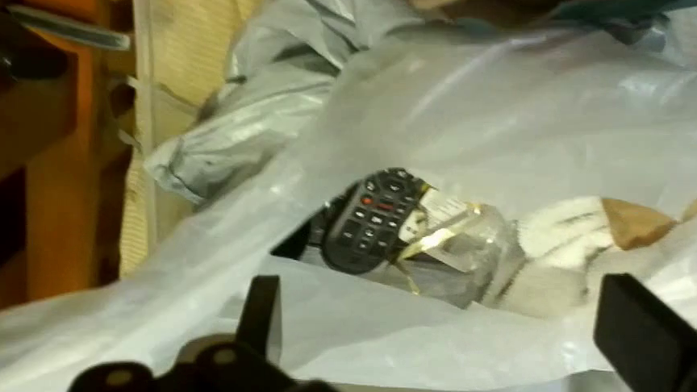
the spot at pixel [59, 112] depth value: 518 mm
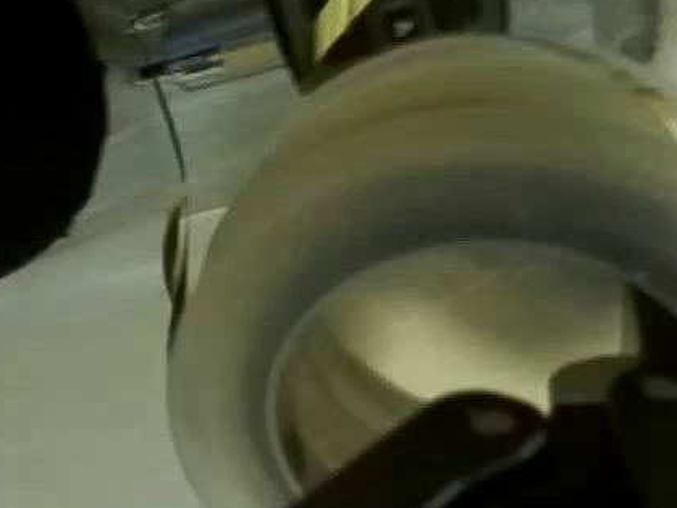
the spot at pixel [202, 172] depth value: 323 mm
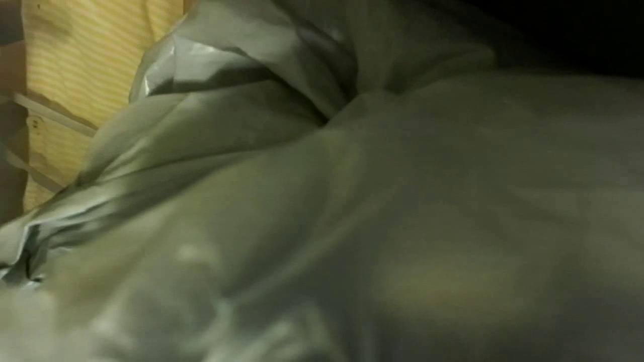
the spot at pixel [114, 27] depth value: 311 mm
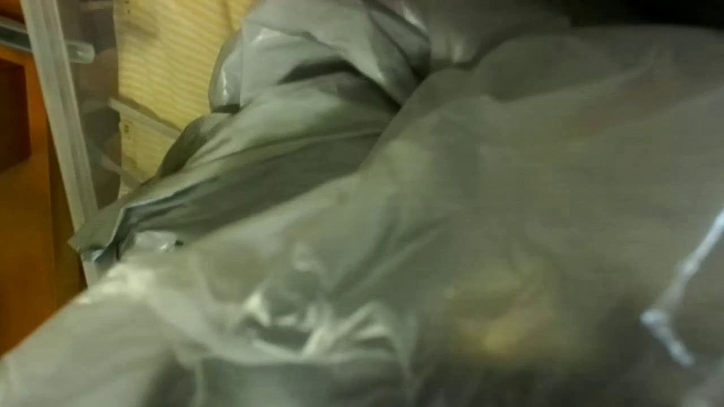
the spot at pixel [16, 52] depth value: 275 mm
